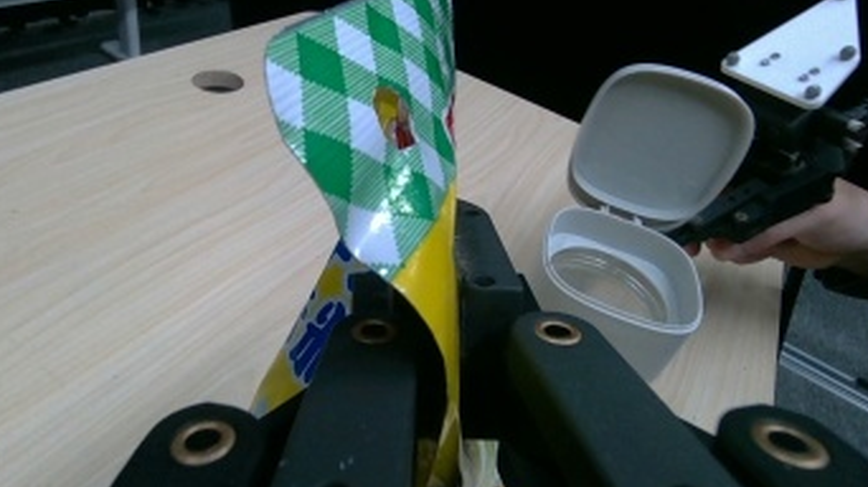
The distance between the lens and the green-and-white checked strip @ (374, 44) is 73 mm.
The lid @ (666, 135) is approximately 81 mm in width.
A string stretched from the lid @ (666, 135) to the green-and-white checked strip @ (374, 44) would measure 255 mm.
